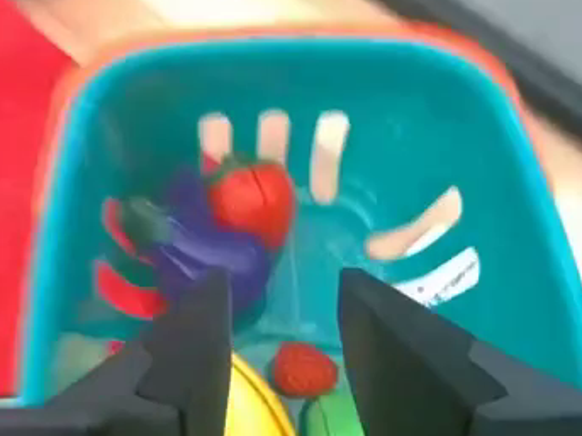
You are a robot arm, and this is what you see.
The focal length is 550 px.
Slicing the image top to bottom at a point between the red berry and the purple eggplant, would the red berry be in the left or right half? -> right
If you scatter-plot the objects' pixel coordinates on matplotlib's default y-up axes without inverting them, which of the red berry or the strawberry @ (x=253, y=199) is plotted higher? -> the red berry
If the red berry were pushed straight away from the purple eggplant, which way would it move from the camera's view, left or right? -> right
